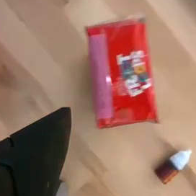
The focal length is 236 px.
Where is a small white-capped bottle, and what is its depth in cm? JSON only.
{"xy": [171, 165], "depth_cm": 26.6}
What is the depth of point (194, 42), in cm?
28.6
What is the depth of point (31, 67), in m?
0.27
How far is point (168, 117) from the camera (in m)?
0.28
